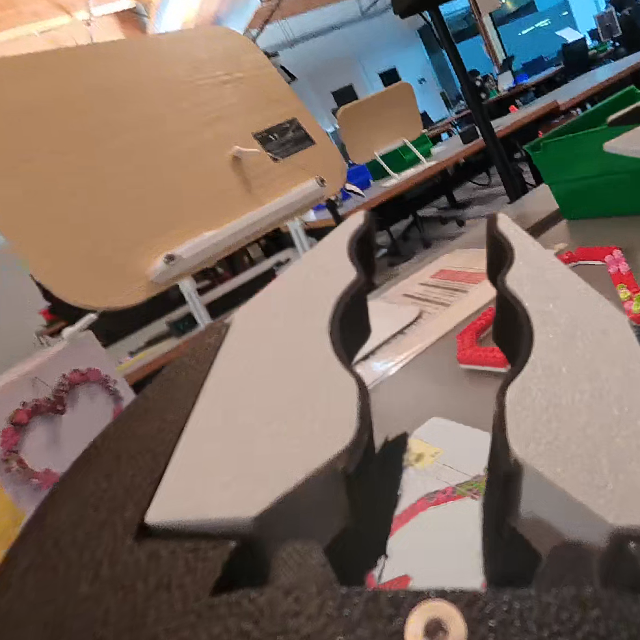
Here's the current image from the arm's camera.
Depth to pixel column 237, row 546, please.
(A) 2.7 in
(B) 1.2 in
(A)
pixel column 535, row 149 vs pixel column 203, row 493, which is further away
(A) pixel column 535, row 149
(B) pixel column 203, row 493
(A)
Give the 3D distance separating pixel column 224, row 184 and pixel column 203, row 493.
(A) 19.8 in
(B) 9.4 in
(A)
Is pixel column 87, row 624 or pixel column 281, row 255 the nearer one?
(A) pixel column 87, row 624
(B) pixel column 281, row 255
(A)
